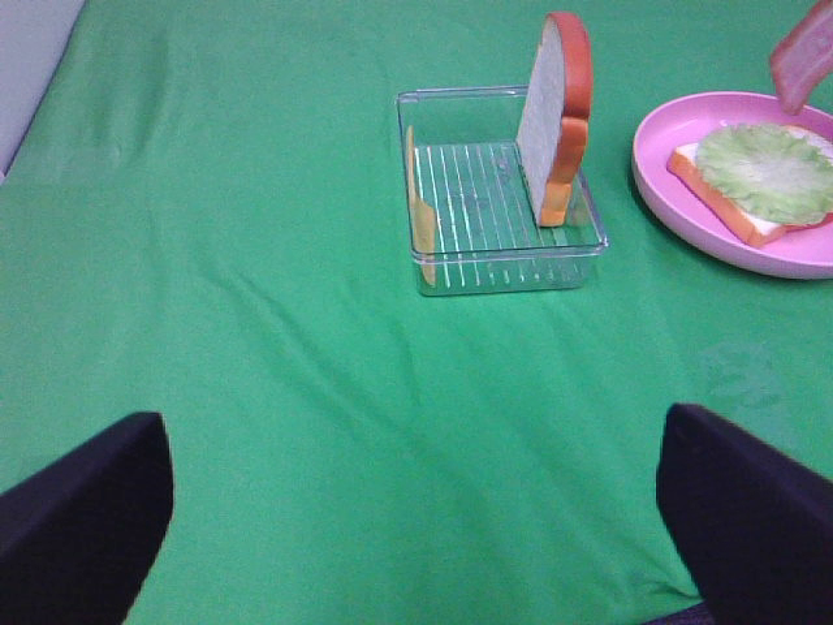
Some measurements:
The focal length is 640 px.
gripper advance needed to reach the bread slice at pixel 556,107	36 cm
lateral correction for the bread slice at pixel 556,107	Right
